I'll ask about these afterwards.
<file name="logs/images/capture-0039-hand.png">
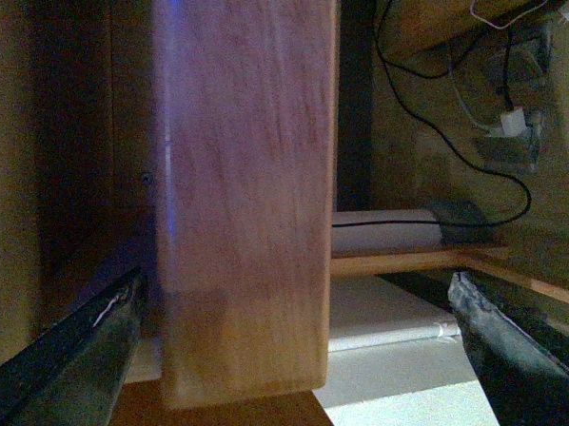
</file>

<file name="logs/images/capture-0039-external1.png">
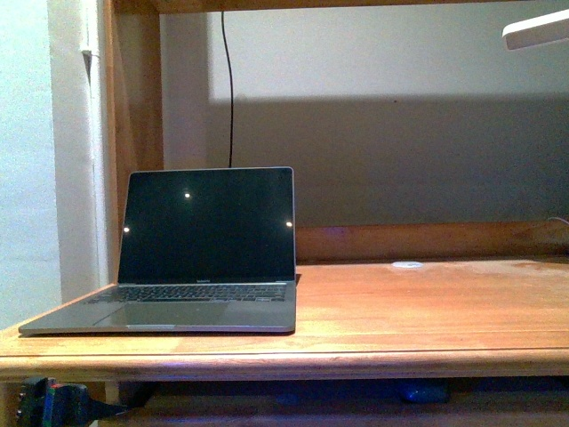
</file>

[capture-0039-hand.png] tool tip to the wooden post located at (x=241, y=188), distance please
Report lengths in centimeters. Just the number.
3.2

